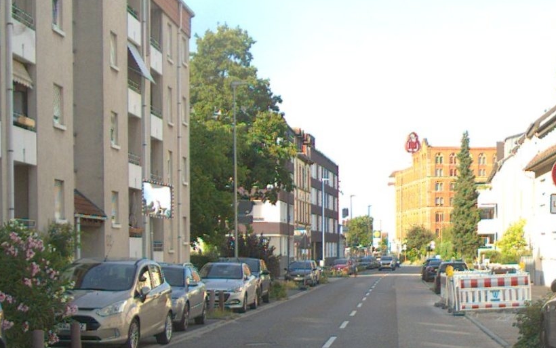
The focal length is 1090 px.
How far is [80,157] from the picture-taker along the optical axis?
39779mm

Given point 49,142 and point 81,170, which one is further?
point 81,170

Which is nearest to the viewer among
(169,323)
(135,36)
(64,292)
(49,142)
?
(64,292)

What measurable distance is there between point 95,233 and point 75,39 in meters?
6.54

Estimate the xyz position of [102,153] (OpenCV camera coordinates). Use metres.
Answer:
(-6.10, -0.64, 39.72)

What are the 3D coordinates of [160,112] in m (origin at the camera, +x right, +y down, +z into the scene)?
(-5.12, -2.56, 49.67)

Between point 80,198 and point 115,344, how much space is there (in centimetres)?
2070

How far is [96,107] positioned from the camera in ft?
131

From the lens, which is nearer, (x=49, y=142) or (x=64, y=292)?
(x=64, y=292)

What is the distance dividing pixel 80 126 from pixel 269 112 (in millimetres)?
38239

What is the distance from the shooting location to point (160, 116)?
49604 mm

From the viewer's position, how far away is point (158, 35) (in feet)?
164

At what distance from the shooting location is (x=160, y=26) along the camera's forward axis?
49.9 metres

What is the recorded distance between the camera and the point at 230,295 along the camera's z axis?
3297cm

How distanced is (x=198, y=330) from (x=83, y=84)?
17.3m

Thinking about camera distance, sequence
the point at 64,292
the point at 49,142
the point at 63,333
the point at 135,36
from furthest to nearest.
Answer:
the point at 135,36 → the point at 49,142 → the point at 63,333 → the point at 64,292

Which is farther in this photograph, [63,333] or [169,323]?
[169,323]

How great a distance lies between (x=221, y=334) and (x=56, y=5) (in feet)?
52.2

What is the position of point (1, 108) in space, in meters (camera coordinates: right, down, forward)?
(-7.16, -1.60, 29.93)

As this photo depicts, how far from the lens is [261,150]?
7692 cm

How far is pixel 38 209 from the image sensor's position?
1282 inches

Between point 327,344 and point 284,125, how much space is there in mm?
58892

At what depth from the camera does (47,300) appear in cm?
1611
